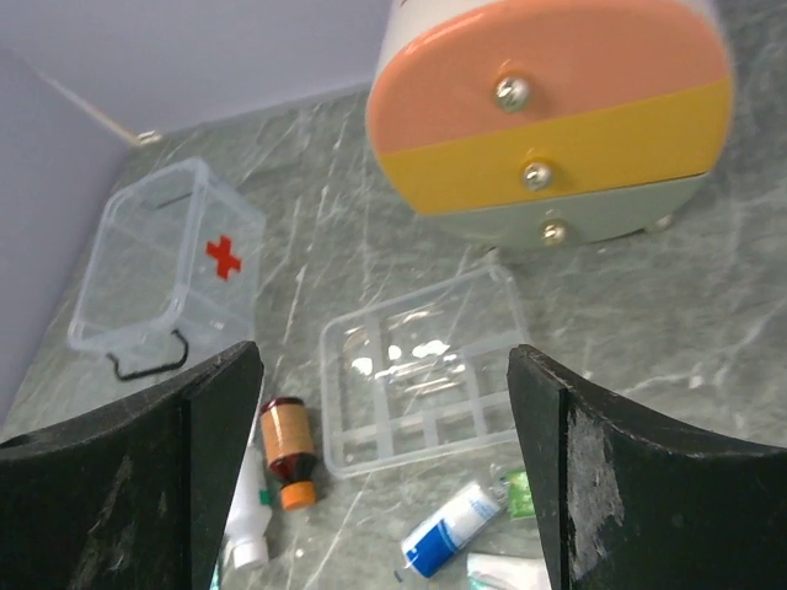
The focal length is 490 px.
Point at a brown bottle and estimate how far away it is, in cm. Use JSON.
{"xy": [290, 457], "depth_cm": 43.7}
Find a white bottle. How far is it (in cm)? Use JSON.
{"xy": [244, 543], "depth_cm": 42.8}
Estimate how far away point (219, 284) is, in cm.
53.2
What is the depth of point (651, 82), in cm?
26.1
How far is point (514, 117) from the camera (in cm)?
29.6
